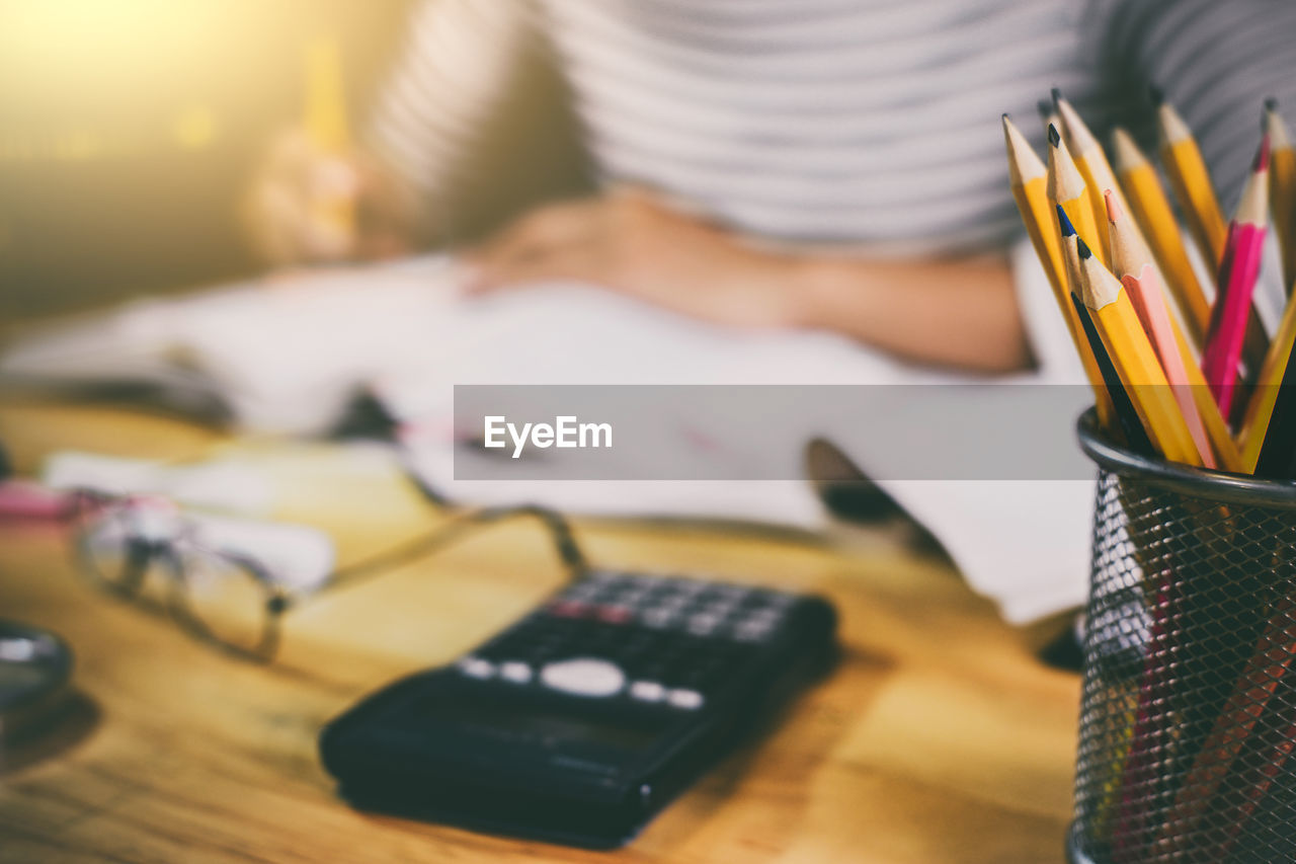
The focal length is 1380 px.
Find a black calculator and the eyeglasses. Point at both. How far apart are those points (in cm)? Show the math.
Black calculator: at (584, 707), depth ≈ 38.1 cm
Eyeglasses: at (232, 575), depth ≈ 49.0 cm
Gap across the image ≈ 13.2 cm
Depth gap = 49.0 − 38.1 = 10.9 cm
Total distance = √(gap across the image² + depth gap²) = √(13.2² + 10.9²) = 17.1 cm
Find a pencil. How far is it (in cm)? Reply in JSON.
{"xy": [1050, 249], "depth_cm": 32.0}
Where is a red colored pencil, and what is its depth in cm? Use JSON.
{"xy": [1238, 286], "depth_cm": 32.2}
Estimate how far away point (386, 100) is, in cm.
59.6
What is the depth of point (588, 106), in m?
0.56
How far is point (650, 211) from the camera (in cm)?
56.5
